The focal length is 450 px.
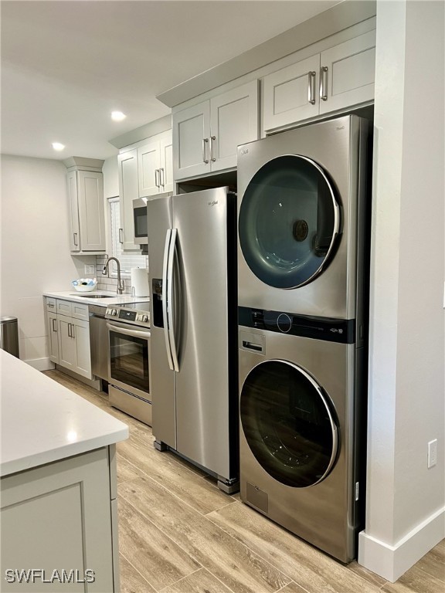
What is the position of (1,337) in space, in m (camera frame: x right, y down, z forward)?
(-2.43, 0.45, 4.98)

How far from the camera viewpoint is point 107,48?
8.21 ft

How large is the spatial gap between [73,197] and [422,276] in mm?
4572

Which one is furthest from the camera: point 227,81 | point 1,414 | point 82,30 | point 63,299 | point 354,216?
point 63,299

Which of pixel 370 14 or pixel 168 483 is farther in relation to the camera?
pixel 168 483

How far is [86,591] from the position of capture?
46.4 inches

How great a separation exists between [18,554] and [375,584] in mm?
1520

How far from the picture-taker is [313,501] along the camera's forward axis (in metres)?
2.10

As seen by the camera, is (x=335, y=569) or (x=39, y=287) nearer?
(x=335, y=569)

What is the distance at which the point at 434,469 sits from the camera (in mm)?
2182

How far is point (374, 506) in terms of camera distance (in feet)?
6.46

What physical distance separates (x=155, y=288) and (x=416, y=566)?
6.87ft

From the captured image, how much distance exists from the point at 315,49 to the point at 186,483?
253 cm

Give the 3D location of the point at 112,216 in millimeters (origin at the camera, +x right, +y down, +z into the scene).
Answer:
(-1338, -972, 5500)

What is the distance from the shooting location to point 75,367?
4906 mm

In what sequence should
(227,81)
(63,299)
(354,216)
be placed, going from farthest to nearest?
1. (63,299)
2. (227,81)
3. (354,216)

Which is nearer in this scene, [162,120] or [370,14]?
[370,14]

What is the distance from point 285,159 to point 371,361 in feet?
3.25

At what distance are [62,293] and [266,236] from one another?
389 centimetres

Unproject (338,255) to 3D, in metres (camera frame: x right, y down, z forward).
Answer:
(0.49, -0.17, 1.90)

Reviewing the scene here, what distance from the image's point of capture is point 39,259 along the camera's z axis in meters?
5.49

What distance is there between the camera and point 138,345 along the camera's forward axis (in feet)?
12.0

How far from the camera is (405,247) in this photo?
1864 millimetres
